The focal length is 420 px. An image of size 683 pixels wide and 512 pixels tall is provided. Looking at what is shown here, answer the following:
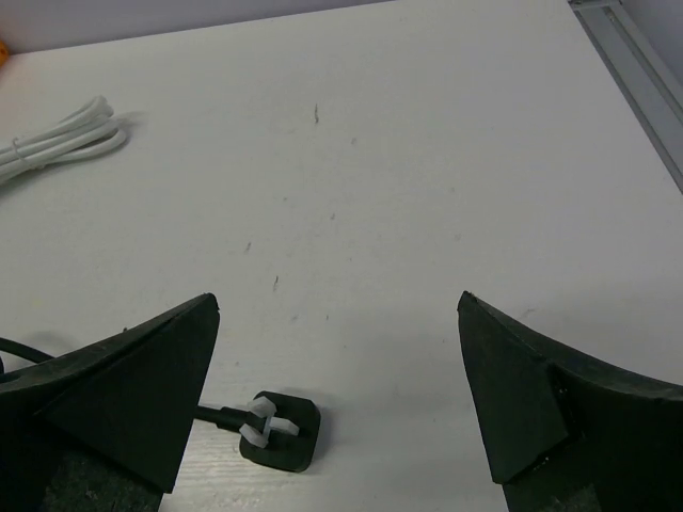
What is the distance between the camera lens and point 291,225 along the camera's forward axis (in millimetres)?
295

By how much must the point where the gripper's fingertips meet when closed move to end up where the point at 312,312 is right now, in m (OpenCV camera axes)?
(-0.018, 0.017, 0.108)

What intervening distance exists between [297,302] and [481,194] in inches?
5.75

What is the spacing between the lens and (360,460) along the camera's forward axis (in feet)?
0.688

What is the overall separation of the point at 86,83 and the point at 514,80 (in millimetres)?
416

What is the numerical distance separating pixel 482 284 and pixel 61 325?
0.273m

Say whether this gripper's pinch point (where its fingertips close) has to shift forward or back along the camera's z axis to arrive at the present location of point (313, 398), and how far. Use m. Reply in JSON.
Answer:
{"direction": "forward", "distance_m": 0.079}

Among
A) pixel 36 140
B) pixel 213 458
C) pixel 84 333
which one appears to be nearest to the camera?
pixel 213 458

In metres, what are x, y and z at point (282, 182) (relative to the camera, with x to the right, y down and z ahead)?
(-0.051, -0.053, 0.317)

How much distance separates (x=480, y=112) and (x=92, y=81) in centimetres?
38.6

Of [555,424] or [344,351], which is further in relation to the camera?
[344,351]

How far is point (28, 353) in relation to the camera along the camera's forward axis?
0.240 meters

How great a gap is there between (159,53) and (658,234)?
47.6cm

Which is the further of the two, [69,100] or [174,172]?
[69,100]

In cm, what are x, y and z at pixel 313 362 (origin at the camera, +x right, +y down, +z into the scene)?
(-2.1, 6.2, 24.0)

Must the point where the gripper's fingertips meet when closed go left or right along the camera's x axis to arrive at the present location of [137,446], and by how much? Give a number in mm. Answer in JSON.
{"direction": "left", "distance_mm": 44}

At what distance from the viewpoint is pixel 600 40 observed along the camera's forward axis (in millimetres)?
383

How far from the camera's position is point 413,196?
29.5 cm

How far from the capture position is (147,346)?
101 mm

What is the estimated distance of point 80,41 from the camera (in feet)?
1.530

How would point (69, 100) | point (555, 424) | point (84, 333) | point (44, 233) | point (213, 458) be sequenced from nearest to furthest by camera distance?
point (555, 424) → point (213, 458) → point (84, 333) → point (44, 233) → point (69, 100)

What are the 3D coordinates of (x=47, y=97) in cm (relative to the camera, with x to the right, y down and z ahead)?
(-30.7, -15.8, 41.9)

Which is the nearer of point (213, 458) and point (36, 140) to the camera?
point (213, 458)

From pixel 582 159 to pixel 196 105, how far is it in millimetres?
326

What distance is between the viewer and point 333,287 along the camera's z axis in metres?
0.264

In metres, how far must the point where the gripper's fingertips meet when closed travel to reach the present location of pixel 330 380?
0.099

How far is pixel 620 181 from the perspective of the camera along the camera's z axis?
282 mm
